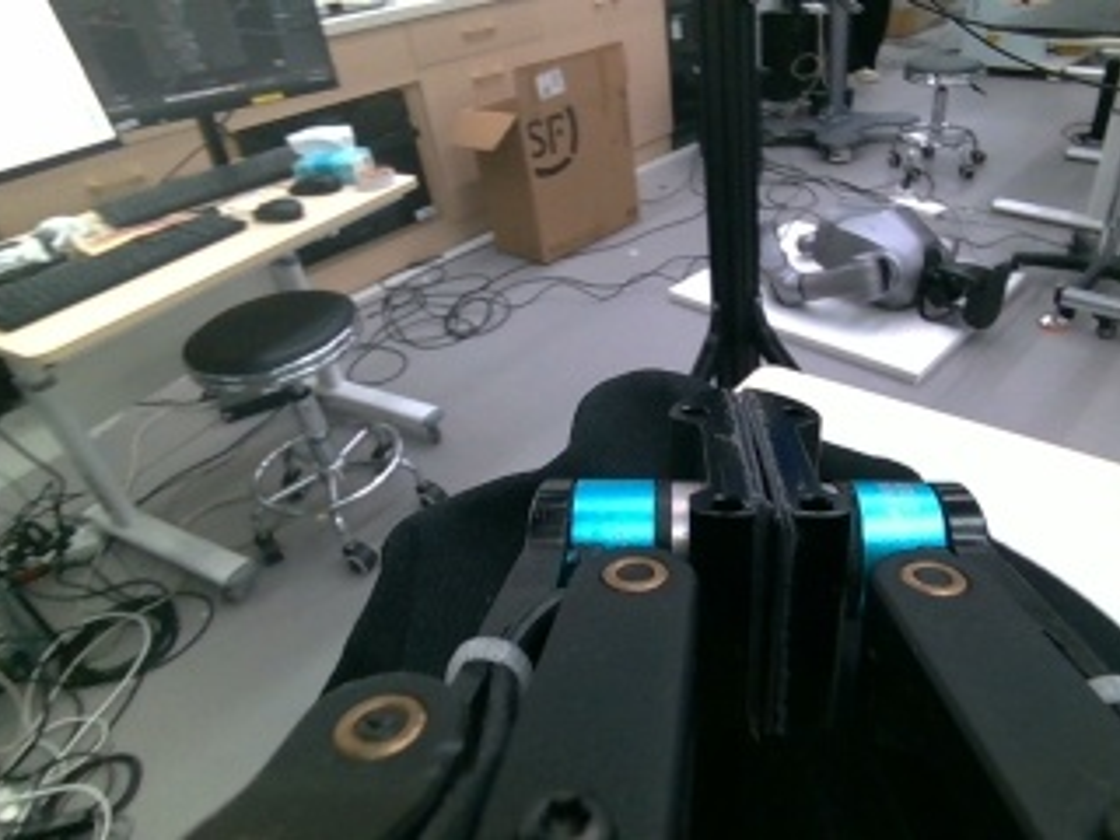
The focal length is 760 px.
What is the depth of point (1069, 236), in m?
2.581
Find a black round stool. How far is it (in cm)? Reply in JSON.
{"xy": [253, 355], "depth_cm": 134.1}
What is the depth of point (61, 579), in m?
1.602
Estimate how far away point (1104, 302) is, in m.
2.043
